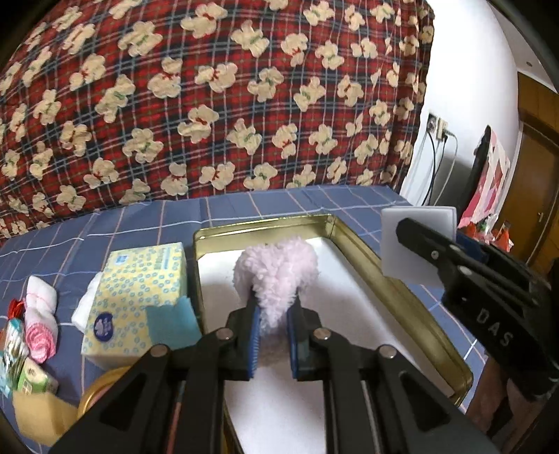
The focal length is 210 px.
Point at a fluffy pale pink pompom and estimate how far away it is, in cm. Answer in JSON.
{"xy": [276, 275], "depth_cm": 10.4}
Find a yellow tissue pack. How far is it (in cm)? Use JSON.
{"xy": [136, 297], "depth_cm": 14.8}
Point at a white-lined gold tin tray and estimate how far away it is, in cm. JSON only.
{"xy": [395, 297], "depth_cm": 20.6}
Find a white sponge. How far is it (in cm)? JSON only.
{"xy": [398, 256], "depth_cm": 13.4}
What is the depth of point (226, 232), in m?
0.256
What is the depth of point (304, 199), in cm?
45.2
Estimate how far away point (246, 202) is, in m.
0.419
